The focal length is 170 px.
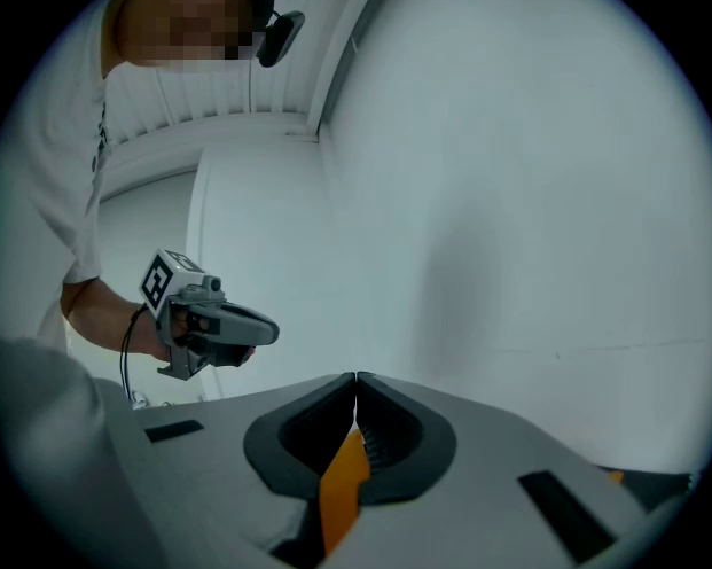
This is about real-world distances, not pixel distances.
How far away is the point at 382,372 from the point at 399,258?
67.4 centimetres

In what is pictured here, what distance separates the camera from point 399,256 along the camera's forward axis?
2.361 ft

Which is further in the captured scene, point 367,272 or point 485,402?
point 367,272

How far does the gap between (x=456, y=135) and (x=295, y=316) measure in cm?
113.5

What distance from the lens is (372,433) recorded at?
8.7cm

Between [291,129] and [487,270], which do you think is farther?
[291,129]

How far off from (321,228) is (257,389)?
1134mm

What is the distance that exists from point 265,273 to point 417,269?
888mm

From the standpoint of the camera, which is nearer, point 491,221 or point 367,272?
point 491,221

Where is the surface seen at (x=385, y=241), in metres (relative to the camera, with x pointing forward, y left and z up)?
(0.799, -0.141, 0.204)

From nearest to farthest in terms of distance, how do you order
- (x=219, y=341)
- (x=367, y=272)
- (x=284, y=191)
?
(x=219, y=341) < (x=367, y=272) < (x=284, y=191)

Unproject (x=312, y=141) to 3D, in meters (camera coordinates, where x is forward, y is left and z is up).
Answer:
(1.357, 0.419, 1.369)

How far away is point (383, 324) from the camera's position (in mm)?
896

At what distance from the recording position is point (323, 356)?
1.04 metres

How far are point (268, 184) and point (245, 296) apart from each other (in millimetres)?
855

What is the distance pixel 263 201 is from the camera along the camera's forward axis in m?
1.09

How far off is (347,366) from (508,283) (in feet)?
3.32

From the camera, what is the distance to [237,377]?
0.84 metres

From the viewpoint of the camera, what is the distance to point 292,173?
1217 mm

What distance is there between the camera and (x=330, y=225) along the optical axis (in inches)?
48.58

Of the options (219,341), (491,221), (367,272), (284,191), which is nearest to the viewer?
(219,341)

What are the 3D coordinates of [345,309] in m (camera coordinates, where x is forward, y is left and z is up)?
(1.146, 0.069, -0.165)

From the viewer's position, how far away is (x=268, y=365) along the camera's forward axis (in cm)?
91.7
